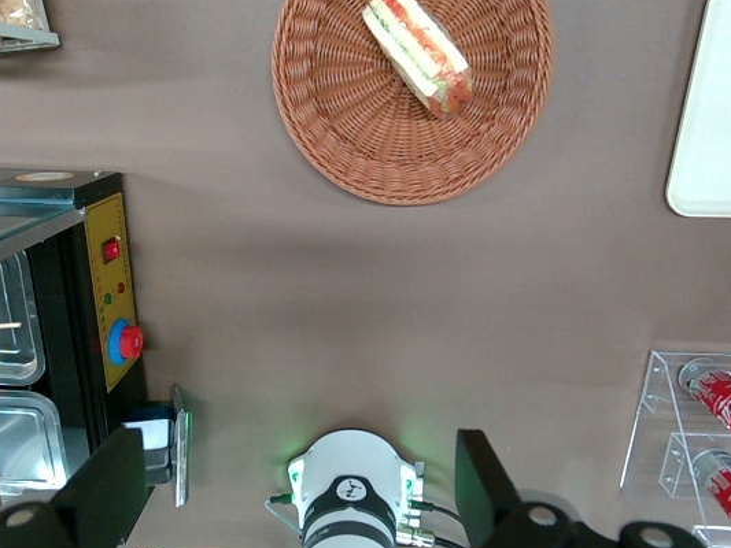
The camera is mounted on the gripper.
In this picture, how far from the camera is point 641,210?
Relative to the camera, point 641,210 sits at a depth of 665 mm.
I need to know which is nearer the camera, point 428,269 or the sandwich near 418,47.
Of the sandwich near 418,47 and point 428,269, the one nearer the lens is the sandwich near 418,47.
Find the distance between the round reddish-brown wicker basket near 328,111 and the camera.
In camera coordinates, the round reddish-brown wicker basket near 328,111 has a depth of 613 mm.
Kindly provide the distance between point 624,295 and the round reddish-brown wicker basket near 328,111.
The estimated distance from the round reddish-brown wicker basket near 328,111 to point 624,295 is 446 mm.
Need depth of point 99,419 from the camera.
From the viewpoint of this photo, point 99,419 is 637 mm away.
